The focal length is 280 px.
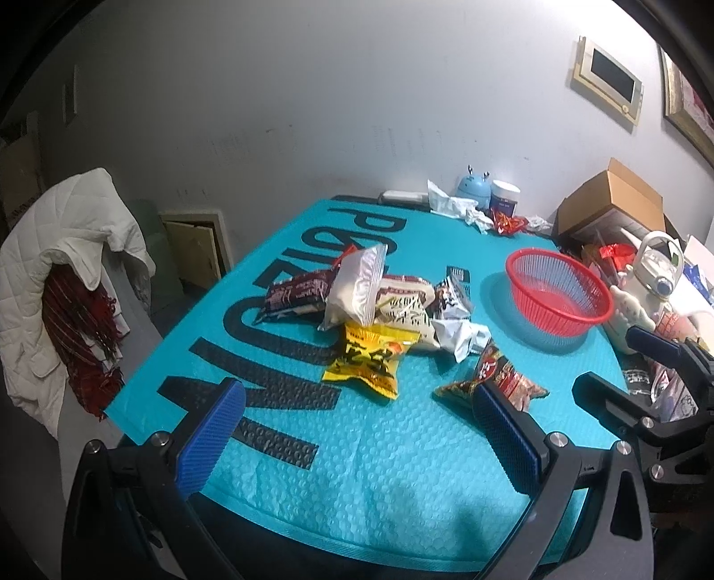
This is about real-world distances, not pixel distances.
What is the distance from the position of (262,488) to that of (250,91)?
2.904 ft

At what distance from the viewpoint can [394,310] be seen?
0.270 meters

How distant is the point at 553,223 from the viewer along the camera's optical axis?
23.22 inches

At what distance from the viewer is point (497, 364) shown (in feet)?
0.697

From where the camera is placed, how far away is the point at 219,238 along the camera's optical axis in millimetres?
922

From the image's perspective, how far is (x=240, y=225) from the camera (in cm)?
87.9

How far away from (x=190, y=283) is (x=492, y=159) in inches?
50.36

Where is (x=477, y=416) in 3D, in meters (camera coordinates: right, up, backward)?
(0.051, -0.048, -0.100)

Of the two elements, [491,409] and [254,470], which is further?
[254,470]

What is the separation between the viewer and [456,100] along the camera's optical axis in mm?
488

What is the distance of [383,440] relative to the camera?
0.210 meters

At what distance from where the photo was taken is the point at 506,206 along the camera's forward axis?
555 millimetres

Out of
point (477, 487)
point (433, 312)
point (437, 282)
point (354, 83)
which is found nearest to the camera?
point (477, 487)

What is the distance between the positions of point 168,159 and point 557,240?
1.310 metres

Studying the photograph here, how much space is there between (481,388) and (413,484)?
134 mm

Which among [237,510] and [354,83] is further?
[354,83]

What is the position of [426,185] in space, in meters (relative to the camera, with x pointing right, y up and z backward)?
(0.183, 0.300, -0.644)
